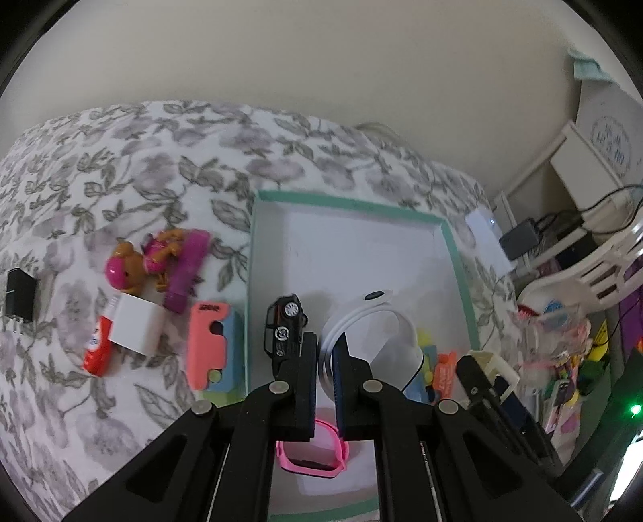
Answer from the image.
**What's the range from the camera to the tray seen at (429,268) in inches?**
10.8

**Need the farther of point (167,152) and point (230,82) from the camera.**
point (230,82)

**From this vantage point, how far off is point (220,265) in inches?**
8.4

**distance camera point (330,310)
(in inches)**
8.7

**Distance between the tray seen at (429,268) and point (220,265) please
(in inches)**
9.0

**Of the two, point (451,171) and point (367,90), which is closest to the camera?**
point (367,90)

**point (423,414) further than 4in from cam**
no

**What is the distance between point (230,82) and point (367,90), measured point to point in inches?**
9.3

